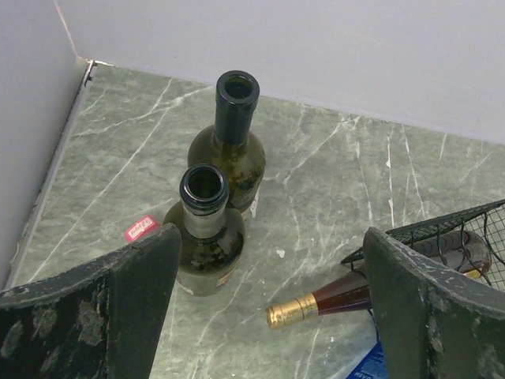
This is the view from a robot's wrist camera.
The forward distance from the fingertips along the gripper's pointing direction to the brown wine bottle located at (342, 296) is 9 cm.
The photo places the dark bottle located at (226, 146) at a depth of 28 cm.
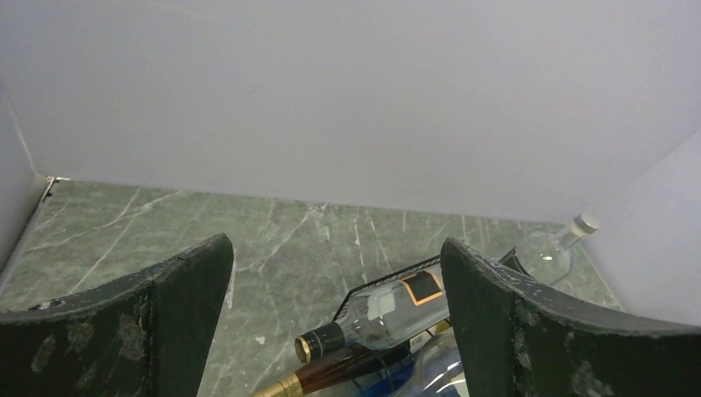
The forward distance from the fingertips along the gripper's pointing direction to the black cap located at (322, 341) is 4 cm.
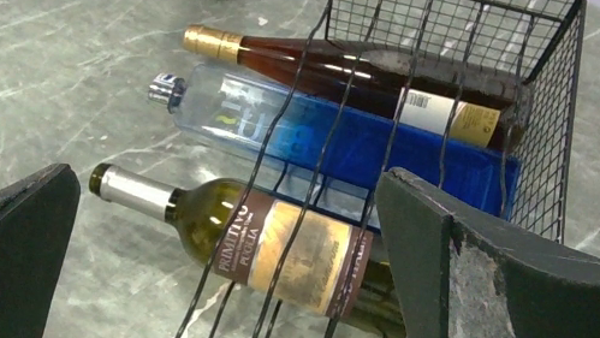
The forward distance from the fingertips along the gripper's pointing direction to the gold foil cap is 31 cm.
